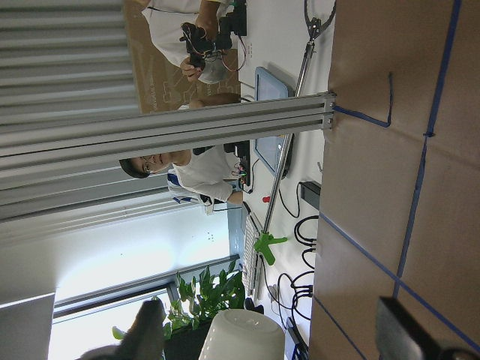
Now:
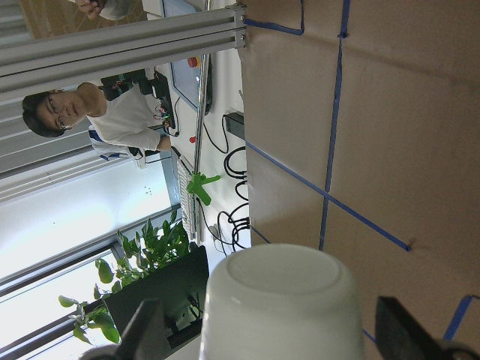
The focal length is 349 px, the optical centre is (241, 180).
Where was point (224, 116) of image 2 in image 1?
[300, 183]
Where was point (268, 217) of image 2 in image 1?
[333, 290]
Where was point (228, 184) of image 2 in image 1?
[294, 248]
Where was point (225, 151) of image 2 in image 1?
[296, 215]
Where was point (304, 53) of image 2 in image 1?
[388, 143]
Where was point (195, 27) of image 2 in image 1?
[289, 110]
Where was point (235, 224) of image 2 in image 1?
[296, 290]
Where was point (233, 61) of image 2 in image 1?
[316, 135]
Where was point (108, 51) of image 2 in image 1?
[214, 126]
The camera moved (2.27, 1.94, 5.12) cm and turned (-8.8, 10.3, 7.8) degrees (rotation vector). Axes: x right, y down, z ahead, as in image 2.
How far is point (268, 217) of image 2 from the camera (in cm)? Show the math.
Match in image 1: (333, 290)
Lens distortion: small
With the camera's turn undone = (333, 290) rotated by (8.8, -10.3, -7.8) degrees = (276, 222)
Shift in x = 276 - 268 = 8 px, too small to triangulate
Depth ≈ 78.5 cm
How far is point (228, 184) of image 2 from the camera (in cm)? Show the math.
Match in image 1: (294, 248)
Lens distortion: small
With the camera's turn undone = (294, 248) rotated by (8.8, -10.3, -7.8) degrees = (235, 190)
Shift in x = 235 - 228 = 7 px, too small to triangulate
Depth ≈ 108.1 cm
